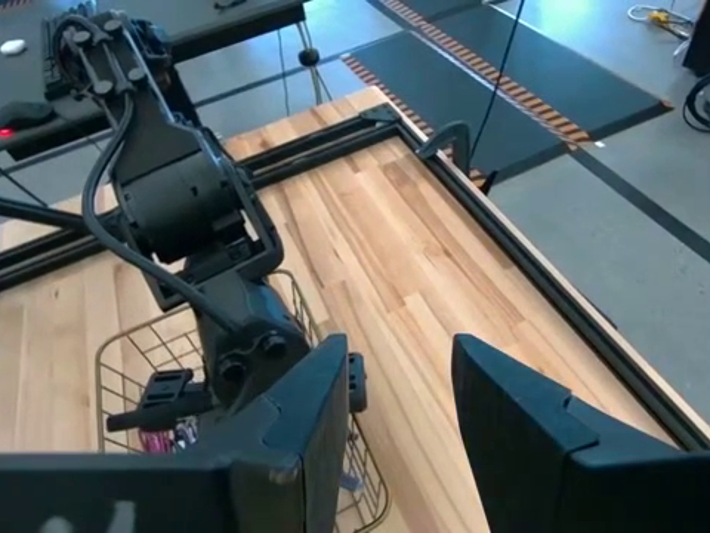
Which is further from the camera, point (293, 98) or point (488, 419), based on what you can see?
point (293, 98)

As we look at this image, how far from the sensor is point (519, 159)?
2.119 metres

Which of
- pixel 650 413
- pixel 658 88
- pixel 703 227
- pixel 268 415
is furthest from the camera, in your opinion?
pixel 658 88

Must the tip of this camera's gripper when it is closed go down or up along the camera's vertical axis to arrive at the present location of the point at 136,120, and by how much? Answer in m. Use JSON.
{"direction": "up", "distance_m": 0.119}

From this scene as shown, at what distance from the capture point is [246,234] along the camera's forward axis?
31.8 centimetres

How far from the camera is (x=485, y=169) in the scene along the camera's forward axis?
6.915 ft

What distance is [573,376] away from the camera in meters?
0.546

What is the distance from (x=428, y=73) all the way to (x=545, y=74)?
62.4 cm

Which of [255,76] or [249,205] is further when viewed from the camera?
[255,76]

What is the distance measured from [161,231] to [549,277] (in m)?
0.494

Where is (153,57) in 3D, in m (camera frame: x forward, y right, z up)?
(0.388, -0.163, 0.169)

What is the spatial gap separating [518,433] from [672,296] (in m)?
1.810

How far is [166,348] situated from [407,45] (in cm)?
278.2

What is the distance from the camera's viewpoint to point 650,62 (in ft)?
8.050

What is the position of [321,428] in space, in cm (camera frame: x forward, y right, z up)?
(6.7, -0.5, -2.3)

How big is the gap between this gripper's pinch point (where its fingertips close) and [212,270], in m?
0.218

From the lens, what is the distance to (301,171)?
0.847m

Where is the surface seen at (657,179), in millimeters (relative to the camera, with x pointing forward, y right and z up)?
(1916, 1222, 349)

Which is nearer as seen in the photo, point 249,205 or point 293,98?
point 249,205

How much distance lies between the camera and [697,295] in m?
1.555

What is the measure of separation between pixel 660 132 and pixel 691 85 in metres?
0.430

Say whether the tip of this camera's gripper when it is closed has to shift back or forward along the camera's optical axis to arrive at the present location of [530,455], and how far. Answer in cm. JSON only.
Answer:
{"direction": "back", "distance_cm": 3.9}

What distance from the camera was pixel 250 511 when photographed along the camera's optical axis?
37 mm

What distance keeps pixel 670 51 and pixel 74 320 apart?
300.8 cm

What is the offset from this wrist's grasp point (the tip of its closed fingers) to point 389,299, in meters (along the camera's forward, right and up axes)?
(0.538, 0.035, -0.026)

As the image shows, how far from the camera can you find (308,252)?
0.723 metres

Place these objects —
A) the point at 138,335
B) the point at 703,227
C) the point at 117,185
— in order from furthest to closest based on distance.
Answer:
the point at 703,227
the point at 138,335
the point at 117,185
